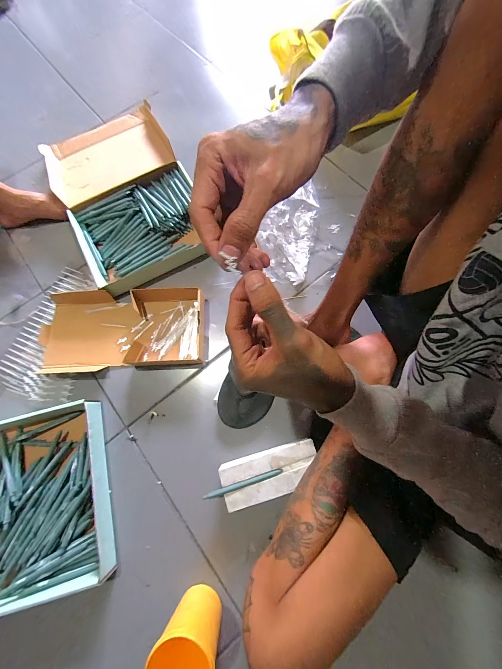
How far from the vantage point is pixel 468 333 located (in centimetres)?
28.3

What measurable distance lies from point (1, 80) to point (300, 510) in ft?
5.908

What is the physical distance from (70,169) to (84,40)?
94.3cm

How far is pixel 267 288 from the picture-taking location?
201 millimetres

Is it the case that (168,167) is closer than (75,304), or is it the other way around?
(75,304)

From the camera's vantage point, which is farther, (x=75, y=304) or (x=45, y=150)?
(x=45, y=150)

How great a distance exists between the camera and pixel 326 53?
0.183 meters

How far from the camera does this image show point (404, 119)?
0.259 m

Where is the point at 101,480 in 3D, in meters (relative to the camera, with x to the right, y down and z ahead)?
(-0.274, 0.269, 0.475)

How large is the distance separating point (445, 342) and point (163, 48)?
5.862ft

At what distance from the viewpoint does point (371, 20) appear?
0.175 metres

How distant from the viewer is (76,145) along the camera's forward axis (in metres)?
0.734

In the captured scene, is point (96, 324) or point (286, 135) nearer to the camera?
point (286, 135)

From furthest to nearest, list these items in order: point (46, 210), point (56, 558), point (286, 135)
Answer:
point (46, 210), point (56, 558), point (286, 135)

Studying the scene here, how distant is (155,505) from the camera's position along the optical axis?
486mm

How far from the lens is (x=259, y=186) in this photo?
17.6 cm

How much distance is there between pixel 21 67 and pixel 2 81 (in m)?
0.097

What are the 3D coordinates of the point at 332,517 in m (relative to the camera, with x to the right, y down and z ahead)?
(0.119, 0.268, 0.377)

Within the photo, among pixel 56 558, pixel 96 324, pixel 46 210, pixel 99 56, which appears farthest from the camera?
pixel 99 56

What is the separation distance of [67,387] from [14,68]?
1.376m

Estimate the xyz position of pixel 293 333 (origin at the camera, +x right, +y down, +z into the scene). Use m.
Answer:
(0.032, -0.001, 0.193)

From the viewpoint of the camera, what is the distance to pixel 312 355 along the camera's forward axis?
19.5cm

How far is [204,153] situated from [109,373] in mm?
518
